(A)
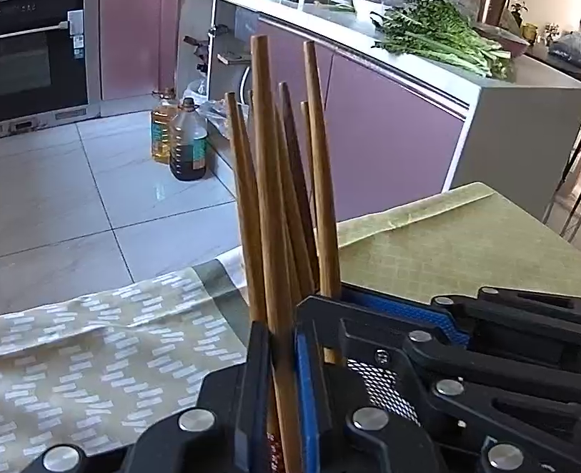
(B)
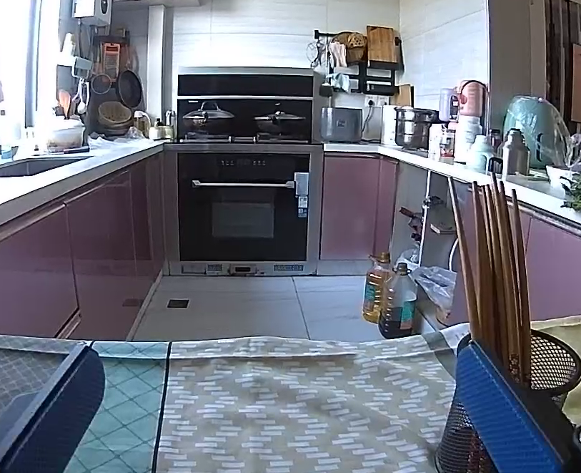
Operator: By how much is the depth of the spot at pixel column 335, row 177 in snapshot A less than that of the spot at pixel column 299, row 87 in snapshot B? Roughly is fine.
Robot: 164 cm
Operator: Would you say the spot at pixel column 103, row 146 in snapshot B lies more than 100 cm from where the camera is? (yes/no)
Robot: yes
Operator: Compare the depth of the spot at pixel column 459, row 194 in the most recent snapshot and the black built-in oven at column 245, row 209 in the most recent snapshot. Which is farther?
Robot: the black built-in oven at column 245, row 209 in the most recent snapshot
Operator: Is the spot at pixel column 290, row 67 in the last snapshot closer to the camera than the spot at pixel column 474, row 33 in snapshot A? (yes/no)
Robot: no
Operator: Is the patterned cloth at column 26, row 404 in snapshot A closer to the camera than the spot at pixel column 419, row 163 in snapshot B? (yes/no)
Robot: yes
